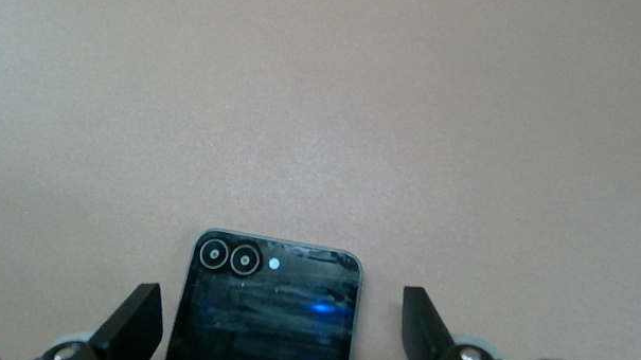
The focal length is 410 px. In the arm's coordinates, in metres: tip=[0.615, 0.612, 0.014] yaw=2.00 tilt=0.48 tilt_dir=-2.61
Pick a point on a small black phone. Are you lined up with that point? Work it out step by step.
Small black phone: at (259, 326)
Where the gripper would land: (287, 297)
Gap right in the picture: about -0.012 m
Gap up in the picture: about -0.011 m
Picture right, in the arm's axes = (cos(yaw), sin(yaw)) = (cos(2.00), sin(2.00)) = (-0.416, 0.909)
Picture up, in the arm's axes = (-sin(yaw), cos(yaw)) = (-0.909, -0.416)
Move = gap right * picture right + gap up * picture up = -0.012 * (-0.416, 0.909) + (-0.011) * (-0.909, -0.416) = (0.015, -0.006) m
New position = tip + move = (0.615, 0.612) + (0.015, -0.006) = (0.630, 0.606) m
Distance to move = sqrt(0.015^2 + (-0.006)^2) = 0.016 m
Lined up (within 0.02 m)? 0.016 < 0.02, so yes
